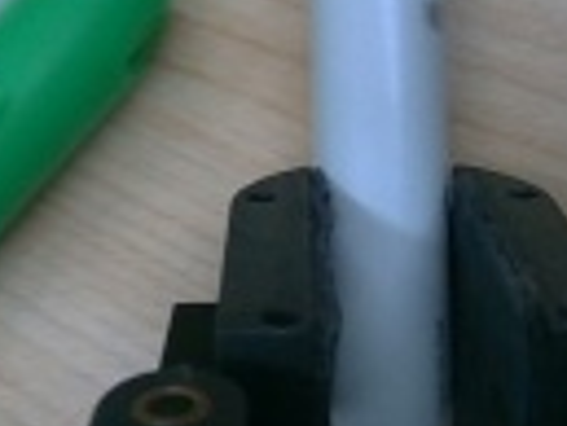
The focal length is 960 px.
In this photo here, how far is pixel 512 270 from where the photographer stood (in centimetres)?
7.6

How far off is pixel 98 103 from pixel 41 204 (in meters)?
0.017

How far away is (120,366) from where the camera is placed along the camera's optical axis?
11.6 cm

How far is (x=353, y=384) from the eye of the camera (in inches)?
3.52

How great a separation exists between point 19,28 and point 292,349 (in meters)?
0.055

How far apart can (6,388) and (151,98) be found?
40 millimetres

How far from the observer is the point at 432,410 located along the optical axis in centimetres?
9.0

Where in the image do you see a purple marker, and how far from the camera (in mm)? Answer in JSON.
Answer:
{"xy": [380, 50], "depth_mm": 89}

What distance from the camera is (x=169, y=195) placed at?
0.116 metres

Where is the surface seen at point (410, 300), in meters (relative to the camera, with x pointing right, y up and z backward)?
(0.012, -0.008, -0.089)

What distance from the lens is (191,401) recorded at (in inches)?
2.82

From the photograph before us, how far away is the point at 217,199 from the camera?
115 millimetres

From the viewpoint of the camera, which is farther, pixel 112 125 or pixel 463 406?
pixel 112 125

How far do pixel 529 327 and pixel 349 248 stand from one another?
0.023 metres

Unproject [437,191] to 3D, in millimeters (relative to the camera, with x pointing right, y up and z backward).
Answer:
(15, 2, -90)

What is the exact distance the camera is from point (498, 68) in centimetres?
11.2
